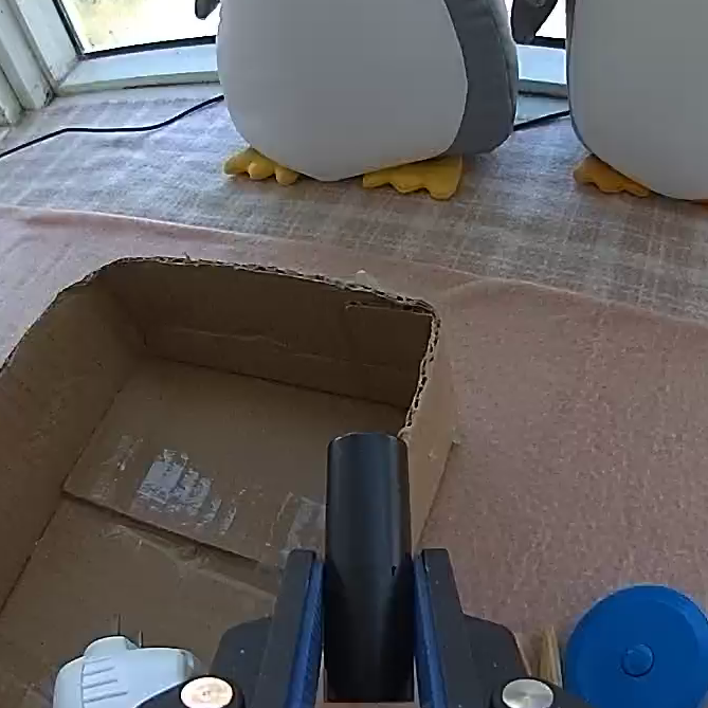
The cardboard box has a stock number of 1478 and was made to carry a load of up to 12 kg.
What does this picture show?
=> A gripper holds a black cylinder by an open cardboard box, with a blue round object to the right and plush toys near a window.
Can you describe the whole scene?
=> A gripper with blue-lined jaws holds a black cylinder in front of an open cardboard box, which has a white plug-like object at its near end. The box sits on a pinkish cloth, with a round blue object to the right. Behind it, two plush toys with yellow feet stand on a checked fabric by a window, with a dark cable running behind them.
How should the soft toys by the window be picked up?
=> Gently, around the body.
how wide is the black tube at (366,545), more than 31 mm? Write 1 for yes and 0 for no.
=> 0
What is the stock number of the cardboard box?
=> The cardboard box's stock number is 1478.
